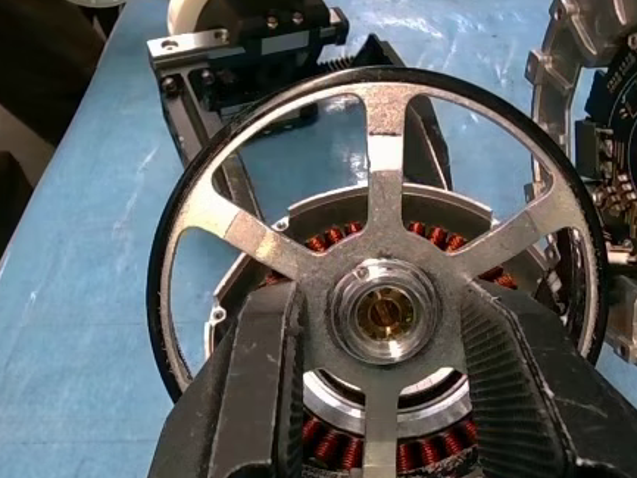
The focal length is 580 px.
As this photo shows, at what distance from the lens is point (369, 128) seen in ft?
0.323

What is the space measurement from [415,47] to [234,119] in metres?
0.194

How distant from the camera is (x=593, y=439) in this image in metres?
0.062

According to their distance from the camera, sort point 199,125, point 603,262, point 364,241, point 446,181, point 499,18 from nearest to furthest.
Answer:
point 364,241 < point 603,262 < point 446,181 < point 199,125 < point 499,18

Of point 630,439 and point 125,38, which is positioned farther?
point 125,38

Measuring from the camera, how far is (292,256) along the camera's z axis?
0.097m

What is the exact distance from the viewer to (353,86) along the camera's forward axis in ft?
0.322

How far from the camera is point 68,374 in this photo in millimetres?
178

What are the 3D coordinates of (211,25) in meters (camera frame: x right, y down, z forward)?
(-0.038, -0.077, 0.207)

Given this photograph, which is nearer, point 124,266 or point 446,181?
point 446,181

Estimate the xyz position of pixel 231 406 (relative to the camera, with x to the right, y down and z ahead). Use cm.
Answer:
(-1.0, 1.9, 6.6)

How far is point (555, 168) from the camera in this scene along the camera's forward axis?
4.14 inches

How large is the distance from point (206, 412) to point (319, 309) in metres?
0.032

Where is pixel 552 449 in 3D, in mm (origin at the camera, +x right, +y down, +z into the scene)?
(25, 23, 63)

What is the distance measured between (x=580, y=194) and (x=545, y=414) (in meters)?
0.055

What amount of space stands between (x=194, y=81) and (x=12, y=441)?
130 mm

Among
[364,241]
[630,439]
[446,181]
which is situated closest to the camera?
[630,439]

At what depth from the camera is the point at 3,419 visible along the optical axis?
0.559 ft

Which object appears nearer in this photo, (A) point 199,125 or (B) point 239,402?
(B) point 239,402

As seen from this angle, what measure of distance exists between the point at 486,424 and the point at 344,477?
50mm

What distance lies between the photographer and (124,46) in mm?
290

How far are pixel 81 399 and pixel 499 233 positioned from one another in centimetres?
13.4

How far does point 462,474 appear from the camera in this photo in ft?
0.395
